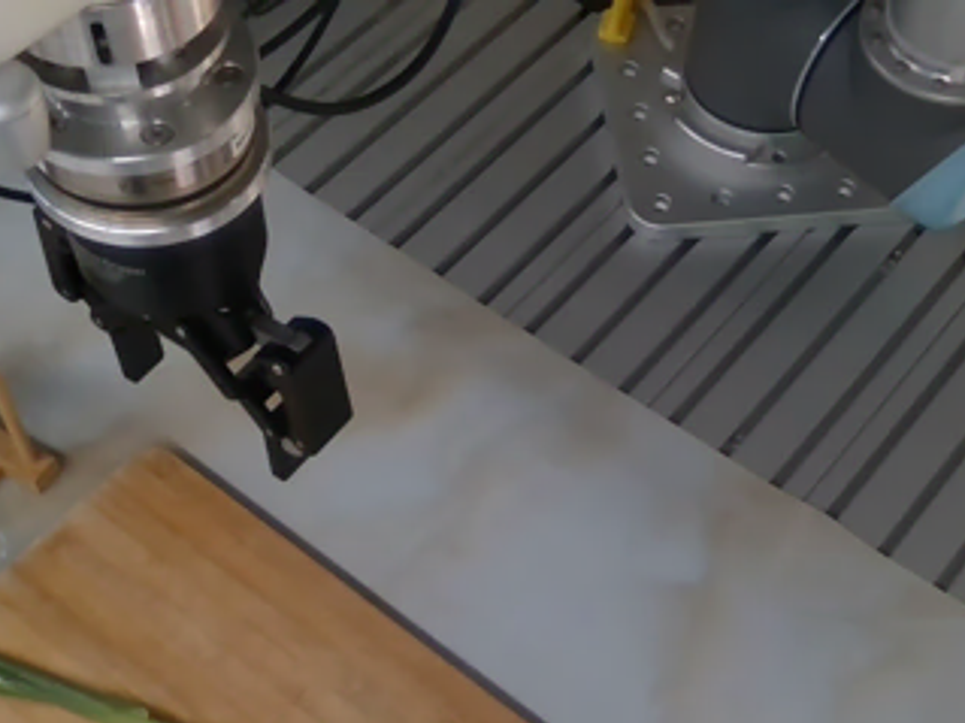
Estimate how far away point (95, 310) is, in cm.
61.7
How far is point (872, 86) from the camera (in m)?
0.859
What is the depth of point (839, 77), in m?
0.892
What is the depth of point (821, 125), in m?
0.919
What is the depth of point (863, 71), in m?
0.863
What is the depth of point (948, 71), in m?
0.819
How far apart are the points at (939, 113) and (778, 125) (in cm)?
16.5
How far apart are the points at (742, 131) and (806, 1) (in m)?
0.115
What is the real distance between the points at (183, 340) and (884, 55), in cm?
50.2
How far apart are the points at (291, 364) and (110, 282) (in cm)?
7.3
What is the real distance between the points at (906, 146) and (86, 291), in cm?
52.5
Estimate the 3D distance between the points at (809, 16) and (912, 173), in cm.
12.4
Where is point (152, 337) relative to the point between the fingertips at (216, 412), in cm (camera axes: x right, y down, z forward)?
-3.0, -3.5, 0.2
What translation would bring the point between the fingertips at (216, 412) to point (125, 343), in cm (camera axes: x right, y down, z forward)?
-3.9, -3.0, -1.3
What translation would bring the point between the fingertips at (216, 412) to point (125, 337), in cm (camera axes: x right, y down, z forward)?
-3.8, -3.3, -1.5
